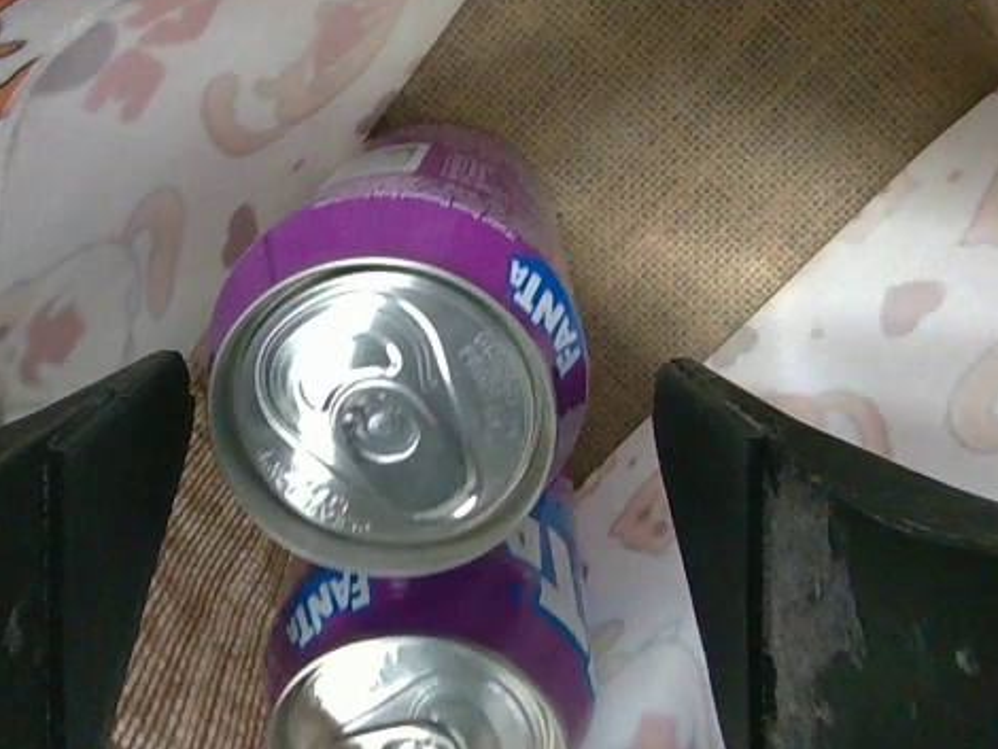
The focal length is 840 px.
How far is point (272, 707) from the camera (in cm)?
14.8
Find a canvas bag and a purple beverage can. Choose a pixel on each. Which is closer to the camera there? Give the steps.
Canvas bag: at (784, 11), depth ≈ 20.9 cm
Purple beverage can: at (444, 680), depth ≈ 14.2 cm
Compare the depths: 14.2 < 20.9
Answer: purple beverage can
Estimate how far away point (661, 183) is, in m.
0.224
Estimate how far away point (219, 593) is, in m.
0.185
